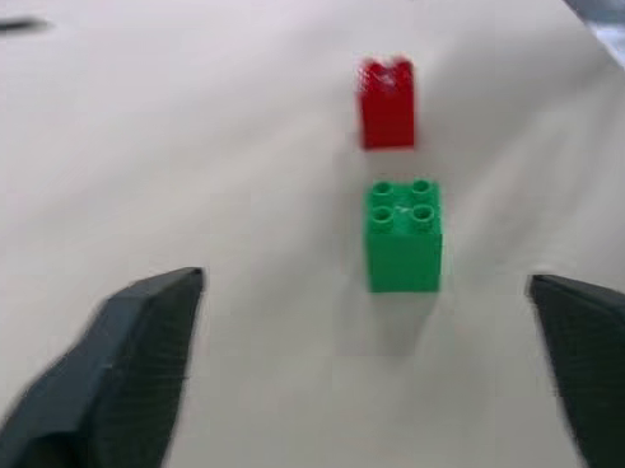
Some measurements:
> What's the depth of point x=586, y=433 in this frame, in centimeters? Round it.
8cm
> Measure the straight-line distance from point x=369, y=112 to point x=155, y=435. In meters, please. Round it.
0.24m
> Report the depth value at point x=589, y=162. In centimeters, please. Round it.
25cm
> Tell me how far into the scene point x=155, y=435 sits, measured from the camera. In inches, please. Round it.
3in
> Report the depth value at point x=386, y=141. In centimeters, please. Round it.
29cm
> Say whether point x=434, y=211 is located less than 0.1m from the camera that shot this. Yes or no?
No
